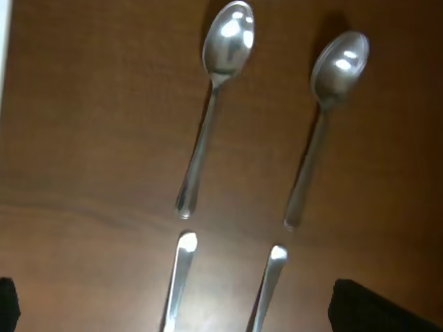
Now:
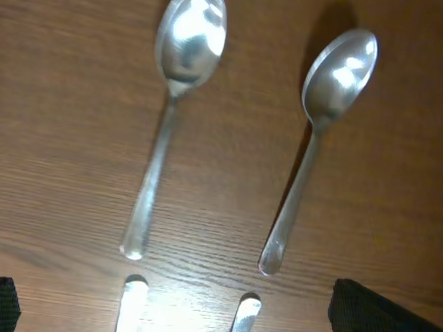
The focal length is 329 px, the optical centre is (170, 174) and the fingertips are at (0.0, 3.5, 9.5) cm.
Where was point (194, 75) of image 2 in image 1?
[232, 68]
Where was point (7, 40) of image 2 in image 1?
[93, 50]
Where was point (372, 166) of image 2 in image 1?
[370, 136]
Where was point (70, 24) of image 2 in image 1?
[137, 37]
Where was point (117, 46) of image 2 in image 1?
[172, 52]
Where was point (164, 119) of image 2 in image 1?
[208, 105]
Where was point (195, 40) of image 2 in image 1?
[233, 42]
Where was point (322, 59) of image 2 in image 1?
[326, 54]
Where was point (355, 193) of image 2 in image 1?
[358, 158]
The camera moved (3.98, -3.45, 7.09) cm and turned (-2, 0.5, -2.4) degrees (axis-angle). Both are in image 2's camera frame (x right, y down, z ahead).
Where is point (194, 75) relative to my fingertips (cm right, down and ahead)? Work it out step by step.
In image 1: (232, 68)
Lens distortion: small
With the camera's turn undone = (232, 68) rotated by (2, -0.5, 2.4) degrees = (234, 58)
Parallax in x = 234 - 194 = 40 px
Pixels from centre = 234 - 170 = 64 px
Depth = (focal length * move right - pixels from centre * move ahead) / parallax = (329 * 3.98 - 64 * 7.09) / 40 = (1309.42 - 453.76) / 40 = 855.66 / 40 = 21.4 cm
Right of the camera = (x - centre x) * depth / focal length = (194 - 170) * 21.4 / 329 = 1.6 cm
Down from the camera = (y - centre y) * depth / focal length = (75 - 174) * 21.4 / 329 = -6.4 cm
Offset = (right, down, depth) - fingertips = (1.6, -6.4, 21.4) - (0.0, 3.5, 9.5) = (1.6, -9.9, 11.9) cm
Is that point where the fingertips would close? no
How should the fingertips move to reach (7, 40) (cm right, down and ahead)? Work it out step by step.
In image 1: (93, 50)
Lens distortion: small
With the camera's turn undone = (93, 50) rotated by (2, -0.5, 2.4) degrees = (94, 33)
Parallax in x = 94 - 7 = 87 px
Pixels from centre = 94 - 170 = -76 px
Depth = (focal length * move right - pixels from centre * move ahead) / parallax = (329 * 3.98 - (-76) * 7.09) / 87 = (1309.42 - (-538.84)) / 87 = 1848.26 / 87 = 21.2 cm
Right of the camera: about -10.6 cm
Down from the camera: about -8.8 cm
Offset = (right, down, depth) - fingertips = (-10.6, -8.8, 21.2) - (0.0, 3.5, 9.5) = (-10.6, -12.3, 11.7) cm
Is that point where the fingertips would close? no
